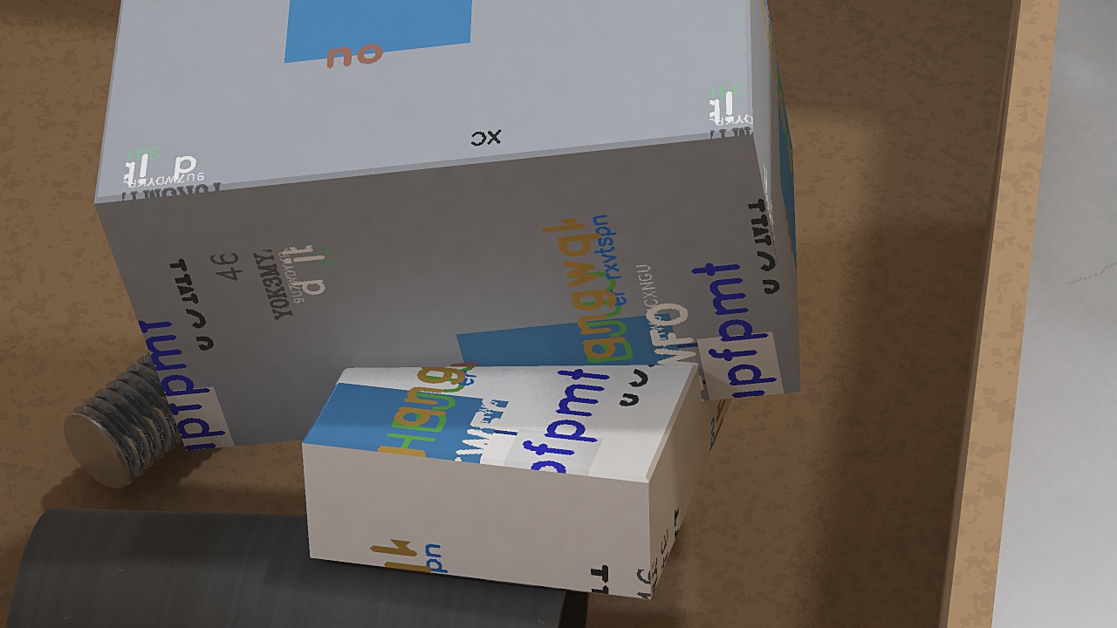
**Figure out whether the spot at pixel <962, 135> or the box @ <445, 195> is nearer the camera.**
the box @ <445, 195>

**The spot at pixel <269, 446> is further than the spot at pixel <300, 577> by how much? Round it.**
0.11 meters

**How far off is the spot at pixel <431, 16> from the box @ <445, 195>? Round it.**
0.04 meters

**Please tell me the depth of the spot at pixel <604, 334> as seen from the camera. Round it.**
0.72 meters

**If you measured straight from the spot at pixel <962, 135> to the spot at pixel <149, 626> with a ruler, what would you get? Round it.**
0.27 meters

